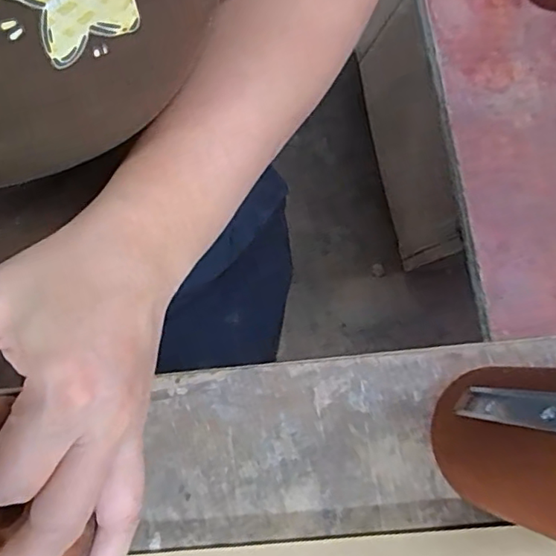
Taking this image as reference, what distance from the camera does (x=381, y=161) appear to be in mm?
1095

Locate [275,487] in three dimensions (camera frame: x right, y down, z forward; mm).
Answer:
(-7, 114, 313)

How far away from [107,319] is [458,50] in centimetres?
62.5

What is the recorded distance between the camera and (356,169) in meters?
1.106

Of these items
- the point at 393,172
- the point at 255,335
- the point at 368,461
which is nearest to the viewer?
the point at 368,461

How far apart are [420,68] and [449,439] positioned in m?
0.685

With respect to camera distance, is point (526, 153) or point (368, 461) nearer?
point (368, 461)

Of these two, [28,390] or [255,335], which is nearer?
[28,390]

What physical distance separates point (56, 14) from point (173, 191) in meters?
0.080

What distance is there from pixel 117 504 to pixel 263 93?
0.582 ft

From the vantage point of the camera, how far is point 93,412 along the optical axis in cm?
16.8

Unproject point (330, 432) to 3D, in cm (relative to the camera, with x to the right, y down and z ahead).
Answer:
(2.4, 8.6, 32.6)

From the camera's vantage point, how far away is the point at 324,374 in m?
0.329

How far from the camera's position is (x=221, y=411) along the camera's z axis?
0.311 metres

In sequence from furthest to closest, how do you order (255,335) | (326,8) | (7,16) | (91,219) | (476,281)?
(476,281) > (255,335) > (326,8) > (91,219) > (7,16)

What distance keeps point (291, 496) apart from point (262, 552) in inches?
1.29

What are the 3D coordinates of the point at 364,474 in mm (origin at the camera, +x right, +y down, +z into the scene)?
(41, 107, 327)

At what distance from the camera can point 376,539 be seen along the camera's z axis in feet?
1.023

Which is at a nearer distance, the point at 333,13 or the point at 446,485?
the point at 333,13

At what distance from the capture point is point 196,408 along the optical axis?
0.308 metres

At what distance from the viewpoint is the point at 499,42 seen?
27.08 inches

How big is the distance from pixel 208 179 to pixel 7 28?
0.323 feet

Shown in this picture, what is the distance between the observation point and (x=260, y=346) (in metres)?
0.429
